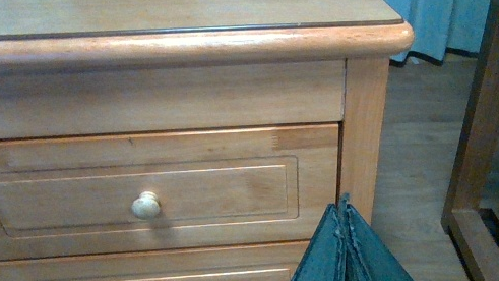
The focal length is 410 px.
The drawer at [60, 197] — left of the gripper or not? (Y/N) Y
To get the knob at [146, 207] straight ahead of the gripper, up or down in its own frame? down
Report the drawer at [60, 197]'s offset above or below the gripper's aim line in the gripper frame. down: 18.2 cm
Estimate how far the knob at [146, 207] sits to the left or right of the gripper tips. left: 14.9 cm
